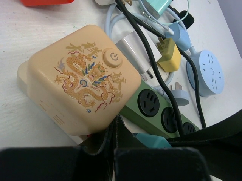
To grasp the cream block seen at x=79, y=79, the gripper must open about 70 mm.
